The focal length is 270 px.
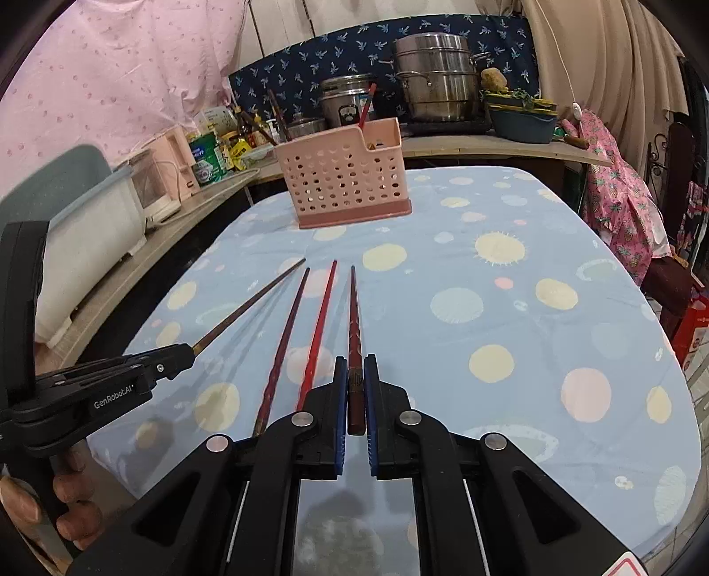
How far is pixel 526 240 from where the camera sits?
0.928 feet

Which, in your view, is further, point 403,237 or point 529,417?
point 403,237

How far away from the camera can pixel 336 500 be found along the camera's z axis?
0.443 ft

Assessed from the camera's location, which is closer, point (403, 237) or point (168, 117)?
point (403, 237)

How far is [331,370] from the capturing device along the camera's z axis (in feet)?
0.706

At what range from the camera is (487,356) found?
189 mm

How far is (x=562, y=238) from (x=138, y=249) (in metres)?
0.753

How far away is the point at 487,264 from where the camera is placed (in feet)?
0.876

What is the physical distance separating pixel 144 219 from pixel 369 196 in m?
0.484

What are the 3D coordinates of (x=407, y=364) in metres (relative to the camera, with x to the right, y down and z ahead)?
(0.039, 0.051, 0.204)

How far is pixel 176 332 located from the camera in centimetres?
30.0

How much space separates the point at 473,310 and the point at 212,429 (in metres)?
0.248

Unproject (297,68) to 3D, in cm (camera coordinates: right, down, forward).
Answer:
(-26.9, -104.3, 90.3)

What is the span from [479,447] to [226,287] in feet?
1.198

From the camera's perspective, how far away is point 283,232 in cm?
44.1

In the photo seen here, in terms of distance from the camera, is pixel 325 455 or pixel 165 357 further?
pixel 165 357

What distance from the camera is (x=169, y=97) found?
66.2cm
